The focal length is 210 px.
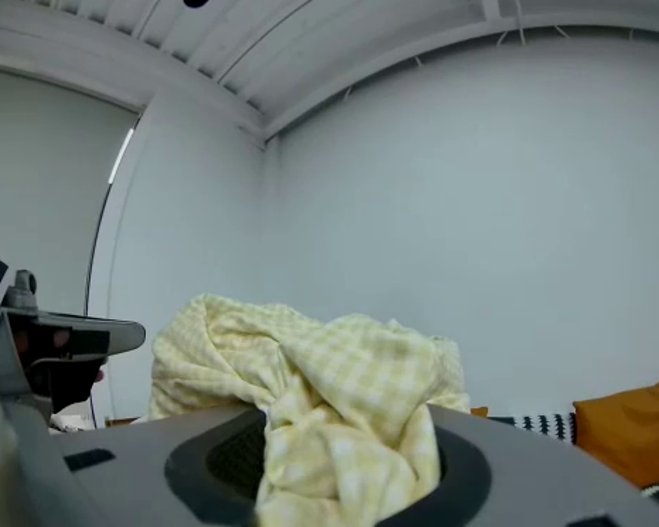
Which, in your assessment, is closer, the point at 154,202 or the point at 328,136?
the point at 154,202

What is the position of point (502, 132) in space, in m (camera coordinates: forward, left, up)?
(0.881, -0.931, 0.739)

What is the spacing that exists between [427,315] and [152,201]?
166.9cm

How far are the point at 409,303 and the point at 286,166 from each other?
1.51 metres

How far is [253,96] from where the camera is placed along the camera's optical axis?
1.61 m

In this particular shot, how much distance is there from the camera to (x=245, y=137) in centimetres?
172.1

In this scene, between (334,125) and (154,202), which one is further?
(334,125)

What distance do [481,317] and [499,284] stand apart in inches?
6.89

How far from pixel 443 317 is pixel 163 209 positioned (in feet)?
5.50

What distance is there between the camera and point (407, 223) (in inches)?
45.00

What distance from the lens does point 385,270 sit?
3.851 ft

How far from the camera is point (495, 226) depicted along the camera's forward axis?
2.874 feet

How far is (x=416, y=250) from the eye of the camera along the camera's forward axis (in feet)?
3.59

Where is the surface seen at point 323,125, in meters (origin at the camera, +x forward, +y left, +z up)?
(1.632, 0.055, 1.156)

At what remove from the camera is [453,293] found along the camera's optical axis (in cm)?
95.0

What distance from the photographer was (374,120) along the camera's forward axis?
136.8 centimetres
